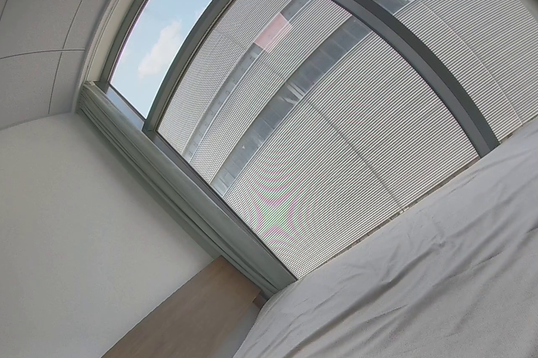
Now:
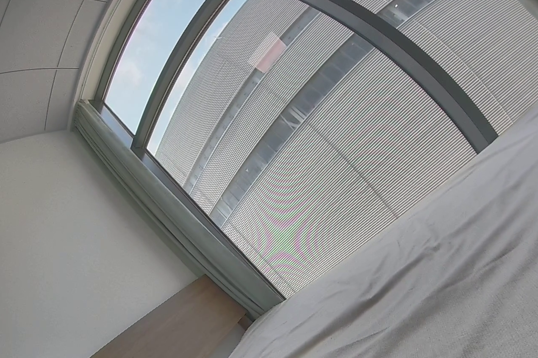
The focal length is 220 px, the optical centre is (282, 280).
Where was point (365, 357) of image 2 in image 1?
[392, 326]
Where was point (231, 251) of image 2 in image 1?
[248, 233]
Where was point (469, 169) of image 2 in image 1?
[472, 174]
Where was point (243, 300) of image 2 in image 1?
[257, 280]
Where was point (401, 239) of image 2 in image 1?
[411, 232]
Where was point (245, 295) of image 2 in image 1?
[260, 274]
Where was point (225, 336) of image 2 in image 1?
[243, 314]
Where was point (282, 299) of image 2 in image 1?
[295, 278]
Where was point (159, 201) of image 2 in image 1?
[176, 185]
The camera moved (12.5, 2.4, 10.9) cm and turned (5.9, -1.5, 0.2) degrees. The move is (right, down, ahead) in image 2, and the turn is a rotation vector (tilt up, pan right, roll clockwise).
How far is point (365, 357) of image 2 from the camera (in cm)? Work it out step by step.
In image 1: (392, 326)
Lens distortion: too large to triangulate
Depth ~ 32.9 cm
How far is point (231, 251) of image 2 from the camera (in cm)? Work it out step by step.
In image 1: (248, 233)
Lens distortion: small
Corrected for the turn = (248, 233) rotated by (-5.9, 1.5, -0.2) degrees = (254, 256)
Parallax in x = 254 - 231 = 23 px
Pixels from centre = 254 - 282 = -28 px
Depth = (focal length * move right - pixels from centre * move ahead) / parallax = (220 * 12.5 - (-28) * 10.9) / 23 = (2750 - (-305.2)) / 23 = 3055.2 / 23 = 132.8 cm
